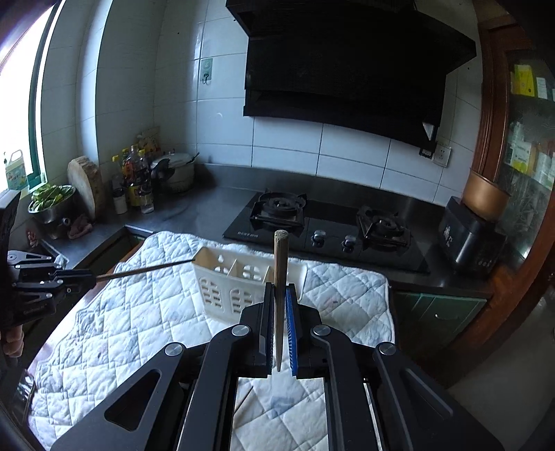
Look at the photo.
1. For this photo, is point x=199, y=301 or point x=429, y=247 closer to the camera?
Point x=199, y=301
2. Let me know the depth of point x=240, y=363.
6.2 cm
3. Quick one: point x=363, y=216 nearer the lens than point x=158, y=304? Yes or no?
No
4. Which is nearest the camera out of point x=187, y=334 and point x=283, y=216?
Point x=187, y=334
